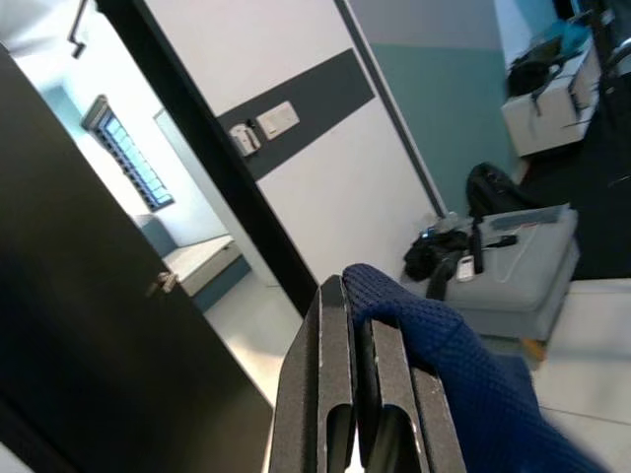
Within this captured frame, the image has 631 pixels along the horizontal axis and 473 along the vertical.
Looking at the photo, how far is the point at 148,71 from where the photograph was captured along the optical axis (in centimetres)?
107.0

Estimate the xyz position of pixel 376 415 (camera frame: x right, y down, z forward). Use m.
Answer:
(0.010, 0.031, 0.068)

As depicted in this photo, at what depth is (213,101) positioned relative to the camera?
3.550ft

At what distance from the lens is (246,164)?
3.689ft

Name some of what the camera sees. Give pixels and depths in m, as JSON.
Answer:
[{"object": "cloth", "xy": [434, 365], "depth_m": 0.077}]

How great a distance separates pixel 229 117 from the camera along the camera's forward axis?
3.630ft

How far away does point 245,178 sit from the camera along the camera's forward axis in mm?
1111

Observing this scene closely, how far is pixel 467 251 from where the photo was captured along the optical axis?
1340 millimetres

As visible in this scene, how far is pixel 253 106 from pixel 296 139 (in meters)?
0.163

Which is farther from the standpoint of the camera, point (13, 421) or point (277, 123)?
point (277, 123)

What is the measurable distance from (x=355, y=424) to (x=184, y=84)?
3.662 ft

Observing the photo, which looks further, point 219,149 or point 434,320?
point 219,149

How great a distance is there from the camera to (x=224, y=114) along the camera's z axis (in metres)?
1.099

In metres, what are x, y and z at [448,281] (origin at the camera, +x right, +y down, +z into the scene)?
(0.420, 0.149, 1.296)

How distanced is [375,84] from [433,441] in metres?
1.565

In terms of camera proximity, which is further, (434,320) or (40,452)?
(40,452)

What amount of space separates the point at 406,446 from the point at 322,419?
0.015m

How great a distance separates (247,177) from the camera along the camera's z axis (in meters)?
1.111
